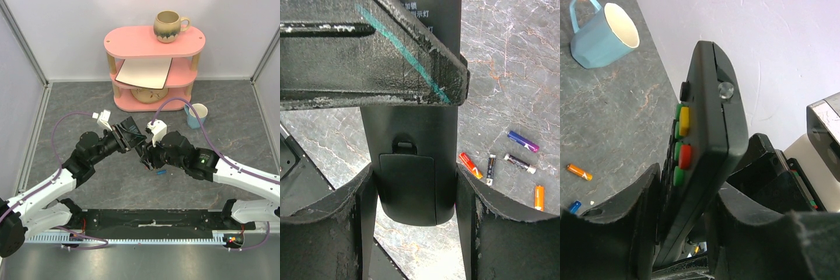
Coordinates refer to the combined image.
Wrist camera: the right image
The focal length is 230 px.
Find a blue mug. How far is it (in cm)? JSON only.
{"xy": [601, 36], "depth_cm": 37.5}
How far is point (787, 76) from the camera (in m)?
0.67
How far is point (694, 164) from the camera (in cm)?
6.7
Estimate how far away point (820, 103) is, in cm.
13.7
